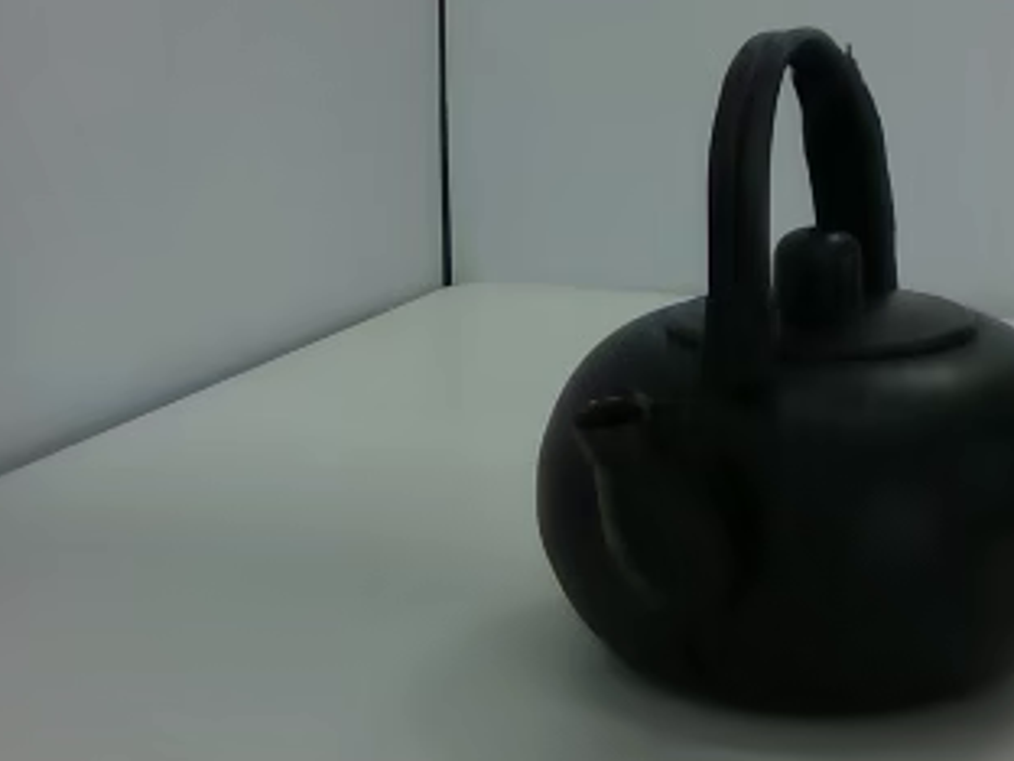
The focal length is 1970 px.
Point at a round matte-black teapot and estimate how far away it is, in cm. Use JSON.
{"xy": [820, 486], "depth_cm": 43.7}
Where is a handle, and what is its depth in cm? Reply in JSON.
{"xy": [843, 128], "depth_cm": 49.6}
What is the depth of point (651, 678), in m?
0.493
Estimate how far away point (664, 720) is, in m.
0.474
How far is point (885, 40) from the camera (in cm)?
85.0
